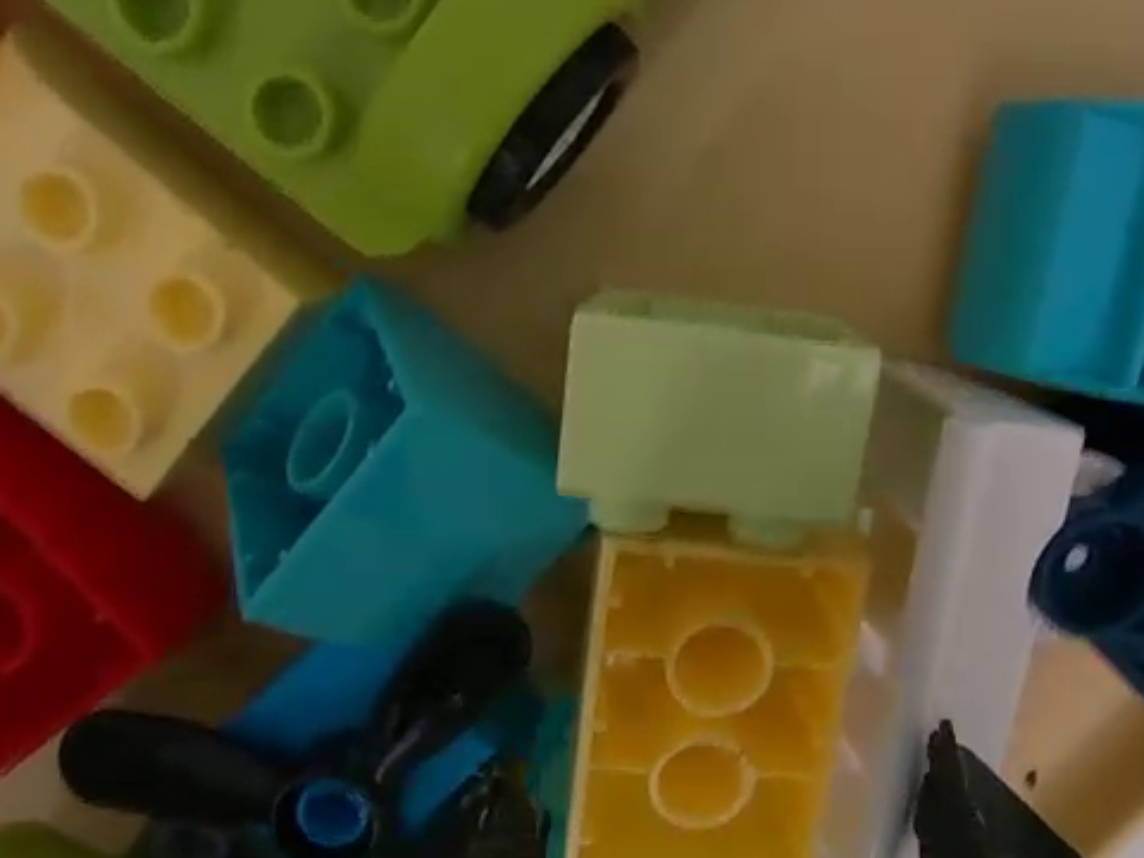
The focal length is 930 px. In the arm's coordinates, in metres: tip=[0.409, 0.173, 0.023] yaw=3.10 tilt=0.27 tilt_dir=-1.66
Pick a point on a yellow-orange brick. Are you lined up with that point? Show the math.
Yellow-orange brick: pixel (706, 780)
Spot straight below the gripper: (712, 752)
Error right in the picture ≈ -0.001 m
Error up in the picture ≈ -0.004 m
Picture right, in the arm's axes = (cos(yaw), sin(yaw)) = (cos(3.10), sin(3.10)) = (-0.999, 0.042)
Picture up, in the arm's axes = (-sin(yaw), cos(yaw)) = (-0.042, -0.999)
Move = error right × picture right + error up × picture up = -0.001 × (-0.999, 0.042) + (-0.004) × (-0.042, -0.999) = (0.001, 0.004) m
Goal = tip + move = (0.409, 0.173) + (0.001, 0.004) = (0.410, 0.177) m
Distance to move = √(0.001² + 0.004²) = 0.004 m
Lined up (within 0.02 m)? 0.004 < 0.02, so yes
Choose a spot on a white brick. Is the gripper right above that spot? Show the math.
White brick: pixel (999, 577)
Spot straight below the gripper: (712, 752)
Error right in the picture ≈ 0.029 m
Error up in the picture ≈ 0.022 m
Picture right, in the arm's axes = (cos(yaw), sin(yaw)) = (cos(3.10), sin(3.10)) = (-0.999, 0.042)
Picture up, in the arm's axes = (-sin(yaw), cos(yaw)) = (-0.042, -0.999)
Move = error right × picture right + error up × picture up = 0.029 × (-0.999, 0.042) + 0.022 × (-0.042, -0.999) = (-0.030, -0.021) m
Goal = tip + move = (0.409, 0.173) + (-0.030, -0.021) = (0.379, 0.152) m
Distance to move = √((-0.030)² + (-0.021)²) = 0.037 m
Lined up (within 0.02 m)? 0.037 ≥ 0.02, so no
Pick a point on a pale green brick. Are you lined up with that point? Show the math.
Pale green brick: pixel (720, 418)
Spot straight below the gripper: (712, 752)
Error right in the picture ≈ 0.000 m
Error up in the picture ≈ 0.039 m
Picture right, in the arm's axes = (cos(yaw), sin(yaw)) = (cos(3.10), sin(3.10)) = (-0.999, 0.042)
Picture up, in the arm's axes = (-sin(yaw), cos(yaw)) = (-0.042, -0.999)
Move = error right × picture right + error up × picture up = 0.000 × (-0.999, 0.042) + 0.039 × (-0.042, -0.999) = (-0.002, -0.039) m
Goal = tip + move = (0.409, 0.173) + (-0.002, -0.039) = (0.407, 0.134) m
Distance to move = √((-0.002)² + (-0.039)²) = 0.039 m
Lined up (within 0.02 m)? 0.039 ≥ 0.02, so no
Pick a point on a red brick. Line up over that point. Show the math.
Red brick: pixel (22, 577)
Spot straight below the gripper: (712, 752)
Error right in the picture ≈ -0.084 m
Error up in the picture ≈ 0.018 m
Picture right, in the arm's axes = (cos(yaw), sin(yaw)) = (cos(3.10), sin(3.10)) = (-0.999, 0.042)
Picture up, in the arm's axes = (-sin(yaw), cos(yaw)) = (-0.042, -0.999)
Move = error right × picture right + error up × picture up = -0.084 × (-0.999, 0.042) + 0.018 × (-0.042, -0.999) = (0.083, -0.022) m
Goal = tip + move = (0.409, 0.173) + (0.083, -0.022) = (0.492, 0.151) m
Distance to move = √(0.083² + (-0.022)²) = 0.086 m
Lined up already (within 0.02 m)? 0.086 ≥ 0.02, so no
